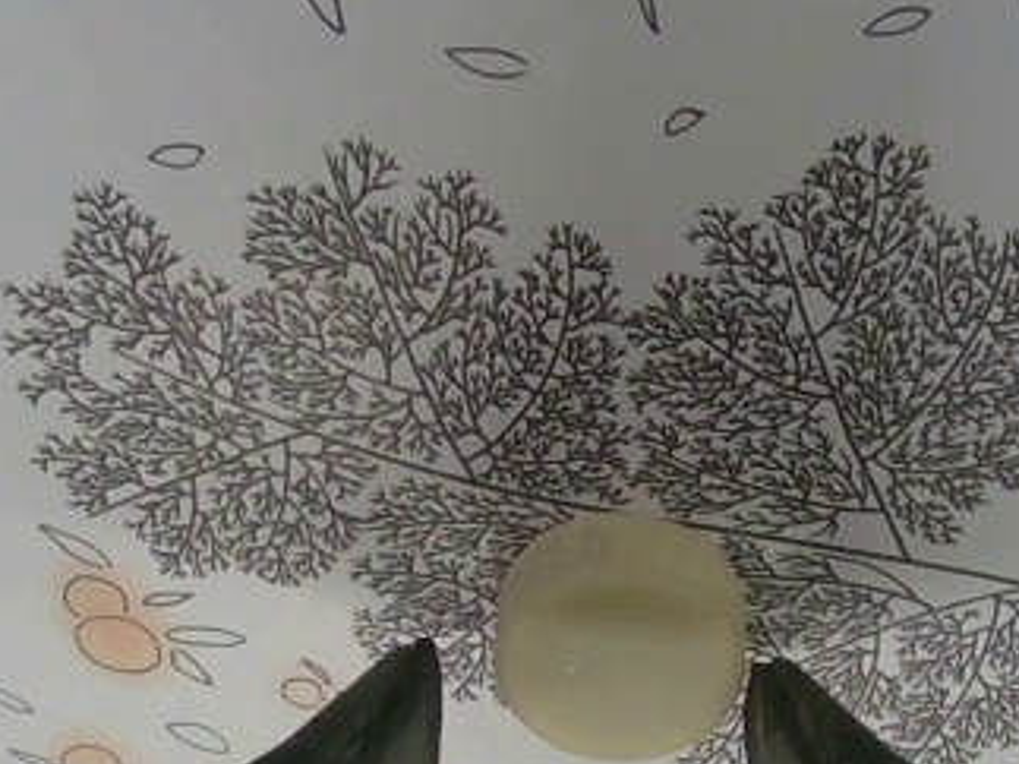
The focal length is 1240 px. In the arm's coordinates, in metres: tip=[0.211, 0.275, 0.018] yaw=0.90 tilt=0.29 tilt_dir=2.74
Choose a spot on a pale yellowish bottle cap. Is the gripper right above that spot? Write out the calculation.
Pale yellowish bottle cap: pixel (619, 636)
Spot straight below the gripper: (591, 678)
Error right in the picture: about 0.004 m
Error up in the picture: about 0.012 m
Picture right, in the arm's axes = (cos(yaw), sin(yaw)) = (cos(0.90), sin(0.90)) = (0.622, 0.783)
Picture up, in the arm's axes = (-sin(yaw), cos(yaw)) = (-0.783, 0.622)
Move = error right * picture right + error up * picture up = 0.004 * (0.622, 0.783) + 0.012 * (-0.783, 0.622) = (-0.007, 0.011) m
Goal = tip + move = (0.211, 0.275) + (-0.007, 0.011) = (0.204, 0.286) m
Distance to move = sqrt((-0.007)^2 + 0.011^2) = 0.013 m
Lined up (within 0.02 m)? 0.013 < 0.02, so yes
